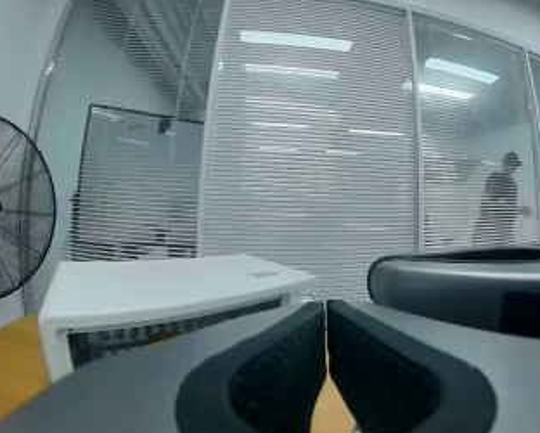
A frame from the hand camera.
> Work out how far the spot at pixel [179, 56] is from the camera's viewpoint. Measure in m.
1.133 meters
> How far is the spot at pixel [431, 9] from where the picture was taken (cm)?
108.6 centimeters
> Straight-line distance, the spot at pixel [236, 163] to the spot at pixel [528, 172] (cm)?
181.2 centimeters
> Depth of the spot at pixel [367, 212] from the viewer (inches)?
46.3 inches
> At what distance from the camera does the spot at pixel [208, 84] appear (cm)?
114.1 centimeters
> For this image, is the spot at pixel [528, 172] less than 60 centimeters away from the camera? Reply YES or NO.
NO
